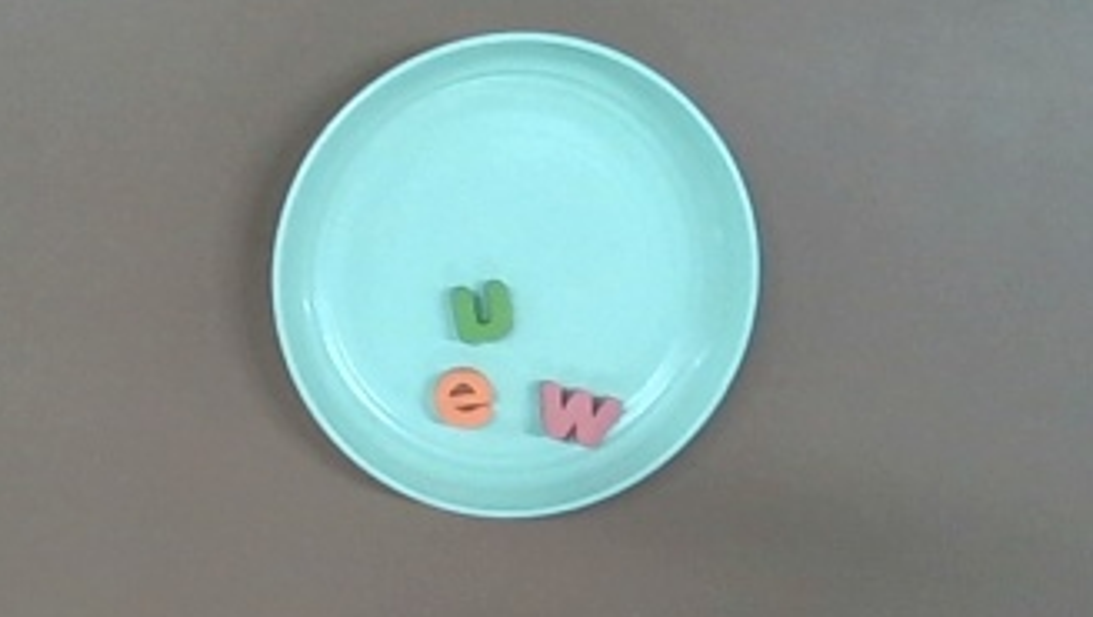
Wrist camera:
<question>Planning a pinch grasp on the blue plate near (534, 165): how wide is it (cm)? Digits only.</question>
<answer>19.6</answer>
